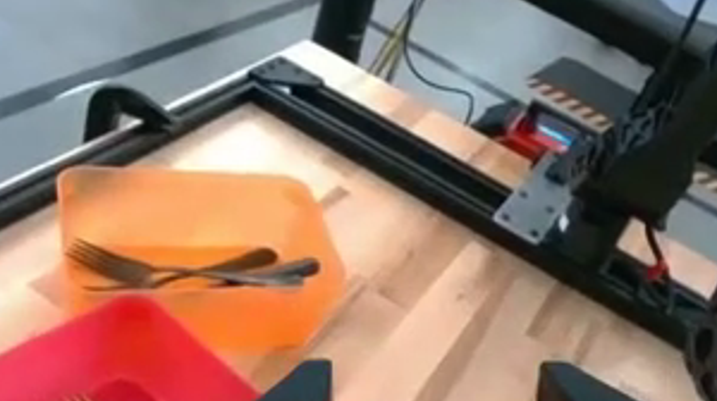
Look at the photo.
<question>Quick one: depth of the surface at (228, 280)?
a. 441.2 cm
b. 56.7 cm
c. 222.6 cm
d. 112.3 cm</question>
<answer>b.</answer>
<question>Is the surface at (517, 51) more remote from the camera than the surface at (22, 239)?
a. No
b. Yes</question>
<answer>b.</answer>
<question>nearer the camera? the surface at (603, 180) or the surface at (242, 108)
a. the surface at (603, 180)
b. the surface at (242, 108)</question>
<answer>a.</answer>
